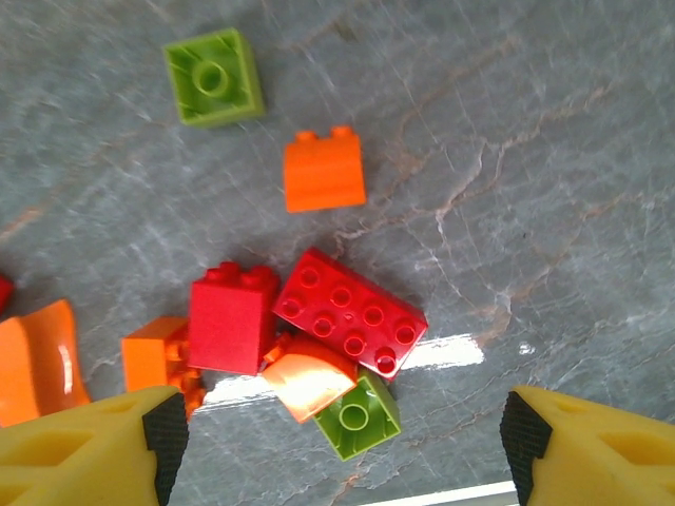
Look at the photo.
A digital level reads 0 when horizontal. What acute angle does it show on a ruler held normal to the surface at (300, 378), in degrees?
88
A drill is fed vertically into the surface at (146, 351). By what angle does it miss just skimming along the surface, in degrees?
88
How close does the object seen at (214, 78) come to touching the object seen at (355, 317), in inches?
2.4
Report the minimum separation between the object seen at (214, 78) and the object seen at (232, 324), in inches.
2.4
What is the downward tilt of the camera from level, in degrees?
79
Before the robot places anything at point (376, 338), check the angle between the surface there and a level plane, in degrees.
2
